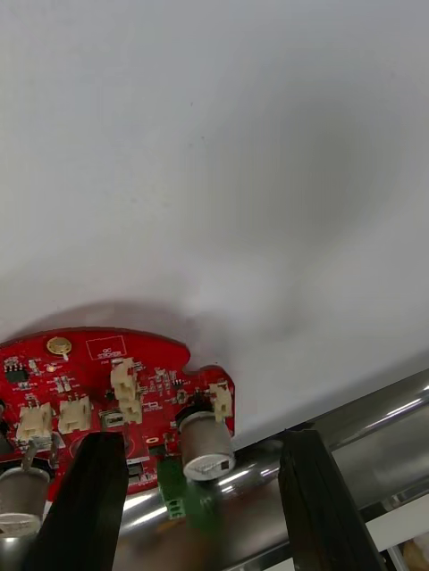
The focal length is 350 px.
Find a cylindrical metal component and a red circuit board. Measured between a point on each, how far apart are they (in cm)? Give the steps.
Cylindrical metal component: pixel (206, 449), depth ≈ 10.4 cm
Red circuit board: pixel (158, 369), depth ≈ 10.2 cm
Offset in the image plane ≈ 2.8 cm
Depth offset = 10.4 - 10.2 = 0.2 cm
Distance = √(offset in the image plane² + depth offset²) = √(2.8² + 0.2²) = 2.8 cm
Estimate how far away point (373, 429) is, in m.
0.140
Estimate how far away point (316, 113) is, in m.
0.096
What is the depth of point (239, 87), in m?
0.089
